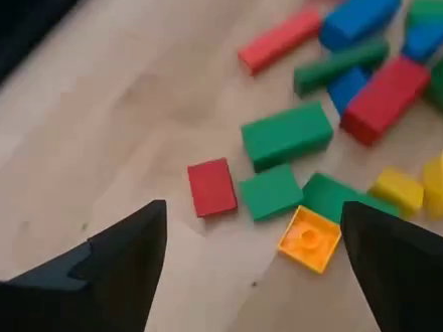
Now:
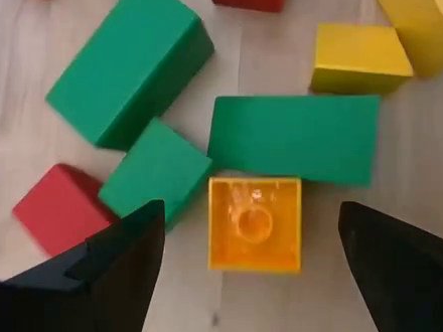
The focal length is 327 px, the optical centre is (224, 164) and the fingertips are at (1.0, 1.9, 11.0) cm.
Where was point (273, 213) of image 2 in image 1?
[321, 237]
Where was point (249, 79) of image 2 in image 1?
[340, 171]
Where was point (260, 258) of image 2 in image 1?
[305, 256]
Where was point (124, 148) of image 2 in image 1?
[258, 169]
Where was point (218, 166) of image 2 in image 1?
[302, 203]
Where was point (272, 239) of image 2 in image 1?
[315, 250]
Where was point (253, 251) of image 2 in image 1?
[303, 251]
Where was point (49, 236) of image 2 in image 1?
[200, 192]
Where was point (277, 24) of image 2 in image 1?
[367, 153]
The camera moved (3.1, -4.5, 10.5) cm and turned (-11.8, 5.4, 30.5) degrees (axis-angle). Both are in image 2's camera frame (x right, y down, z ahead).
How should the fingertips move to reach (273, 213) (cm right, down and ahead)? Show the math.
Match in image 1: (321, 237)
Lens distortion: small
With the camera's turn undone = (321, 237) rotated by (11.8, -5.4, -30.5) degrees = (294, 122)
Shift in y = 122 - 213 = -91 px
Pixels from centre = 122 - 164 = -42 px
Depth = (focal length * move down - pixels from centre * move ahead) / shift = (327 * (-4.5) - (-42) * 10.5) / (-91) = (-1471.5 - (-441)) / (-91) = -1030.5 / (-91) = 11.3 cm
Right of the camera = (x - centre x) * depth / focal length = (273 - 224) * 11.3 / 327 = 1.7 cm
Down from the camera = (y - centre y) * depth / focal length = (213 - 164) * 11.3 / 327 = 1.7 cm
From the fingertips = (right, down, depth) - fingertips = (1.7, 1.7, 11.3) - (1.0, 1.9, 11.0) = (0.7, -0.2, 0.3) cm
Would closing now pinch that exact spot? yes
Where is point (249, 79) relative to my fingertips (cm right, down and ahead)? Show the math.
Match in image 1: (340, 171)
Lens distortion: small
With the camera's turn undone = (340, 171) rotated by (11.8, -5.4, -30.5) degrees = (281, 54)
Shift in x = 281 - 249 = 32 px
Pixels from centre = 281 - 224 = 57 px
Depth = (focal length * move right - pixels from centre * move ahead) / shift = (327 * 3.1 - 57 * 10.5) / 32 = (1013.7 - 598.5) / 32 = 415.2 / 32 = 13.0 cm
Right of the camera = (x - centre x) * depth / focal length = (249 - 224) * 13.0 / 327 = 1.0 cm
Down from the camera = (y - centre y) * depth / focal length = (79 - 164) * 13.0 / 327 = -3.4 cm
From the fingertips = (right, down, depth) - fingertips = (1.0, -3.4, 13.0) - (1.0, 1.9, 11.0) = (0.0, -5.3, 2.0) cm
Would closing now pinch that exact spot? no
